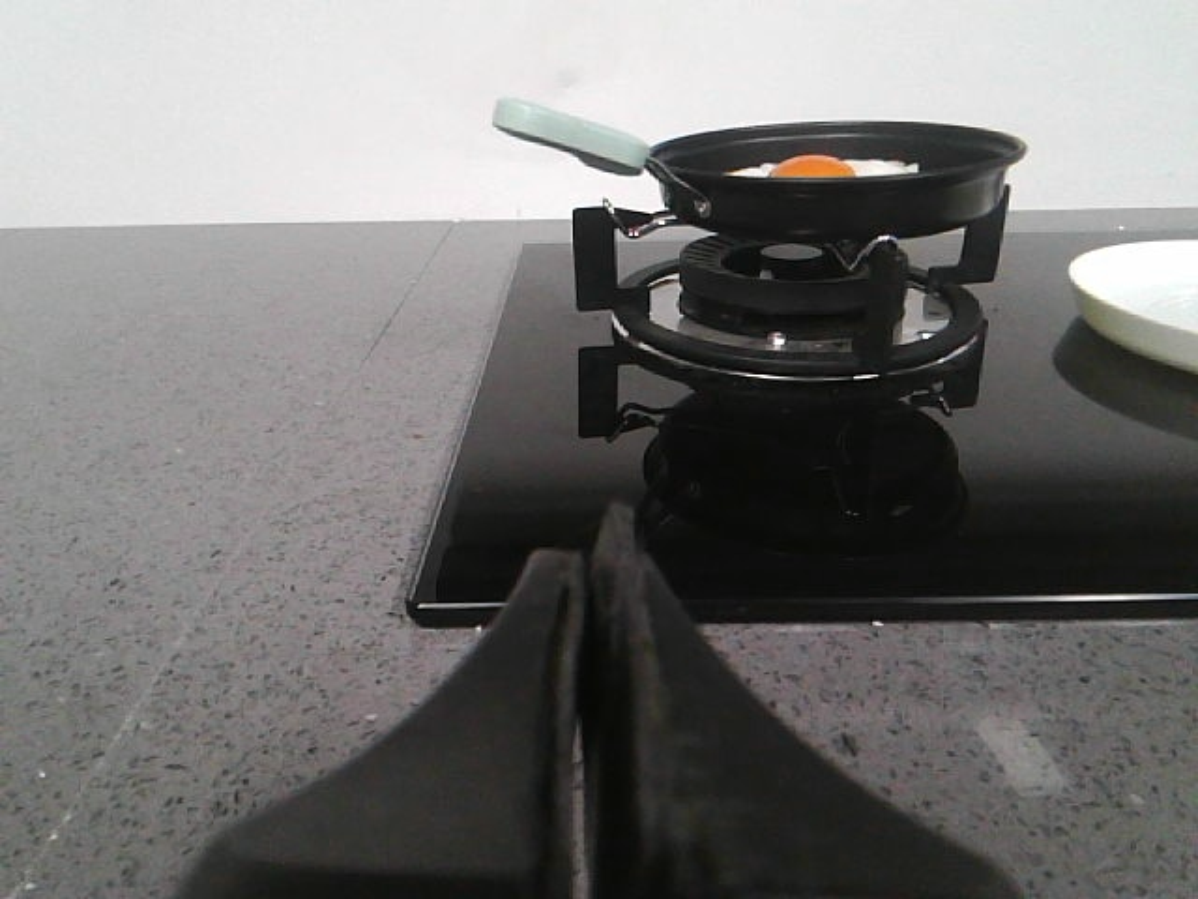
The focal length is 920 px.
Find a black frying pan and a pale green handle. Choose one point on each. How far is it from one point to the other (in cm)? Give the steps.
Black frying pan: at (955, 188), depth ≈ 36.5 cm
Pale green handle: at (605, 148), depth ≈ 35.3 cm
Offset in the image plane ≈ 13.9 cm
Depth offset = 36.5 − 35.3 = 1.2 cm
Total distance = √(offset in the image plane² + depth offset²) = √(13.9² + 1.2²) = 14.0 cm
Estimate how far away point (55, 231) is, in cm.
70.6
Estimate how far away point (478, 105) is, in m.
0.683
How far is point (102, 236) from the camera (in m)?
0.683
